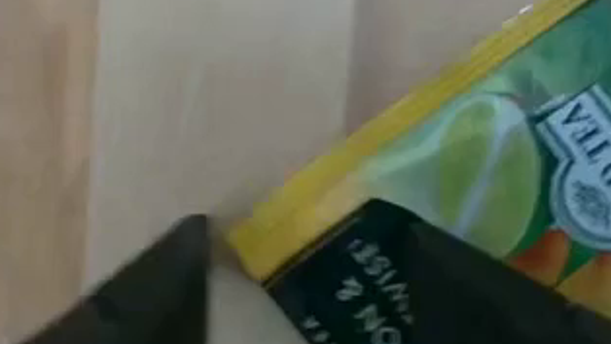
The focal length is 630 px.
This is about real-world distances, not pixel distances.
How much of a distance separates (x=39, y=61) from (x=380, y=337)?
2.95 inches

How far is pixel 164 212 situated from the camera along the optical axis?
0.109 m

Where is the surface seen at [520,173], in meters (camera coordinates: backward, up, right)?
(-0.109, 0.000, 0.036)

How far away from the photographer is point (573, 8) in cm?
10.7

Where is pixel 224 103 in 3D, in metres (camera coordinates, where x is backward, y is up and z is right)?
(-0.108, 0.012, -0.014)

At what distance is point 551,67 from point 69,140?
3.25 inches

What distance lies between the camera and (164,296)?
0.075 m

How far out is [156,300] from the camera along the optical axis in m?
0.074

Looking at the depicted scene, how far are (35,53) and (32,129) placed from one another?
13mm

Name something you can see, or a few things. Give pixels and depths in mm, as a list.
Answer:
- green-yellow sachet [526,220]: 110 mm

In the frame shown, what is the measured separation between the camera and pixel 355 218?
0.356 ft

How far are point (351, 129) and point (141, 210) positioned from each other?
3.9 cm

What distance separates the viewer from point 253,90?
108 mm

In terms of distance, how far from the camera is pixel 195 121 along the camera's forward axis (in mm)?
108

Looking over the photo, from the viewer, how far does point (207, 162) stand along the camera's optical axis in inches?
4.29
